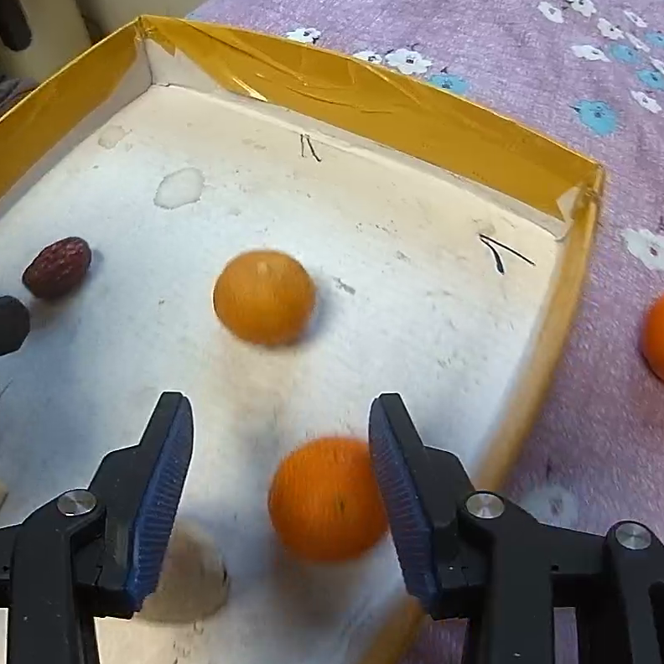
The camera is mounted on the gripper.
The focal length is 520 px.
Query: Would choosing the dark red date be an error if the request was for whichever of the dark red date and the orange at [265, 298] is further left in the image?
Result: No
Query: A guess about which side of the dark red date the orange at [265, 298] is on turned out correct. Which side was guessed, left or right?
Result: Right
